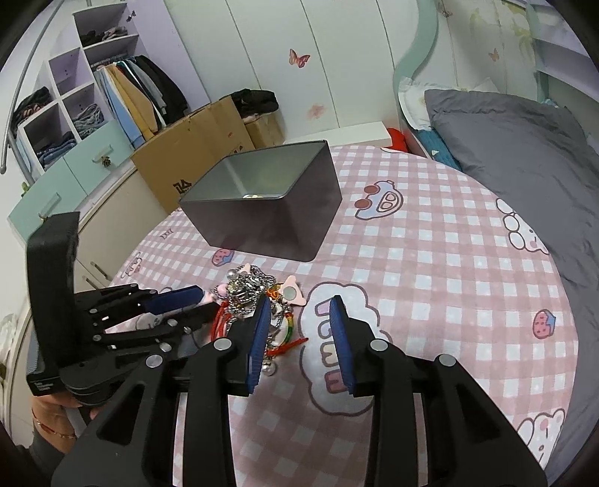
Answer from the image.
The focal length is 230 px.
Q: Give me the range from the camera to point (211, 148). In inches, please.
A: 29.7
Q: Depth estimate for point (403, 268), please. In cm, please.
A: 16.1
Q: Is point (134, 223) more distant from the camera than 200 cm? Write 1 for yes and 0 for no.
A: 0
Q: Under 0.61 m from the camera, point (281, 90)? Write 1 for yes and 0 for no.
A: 0
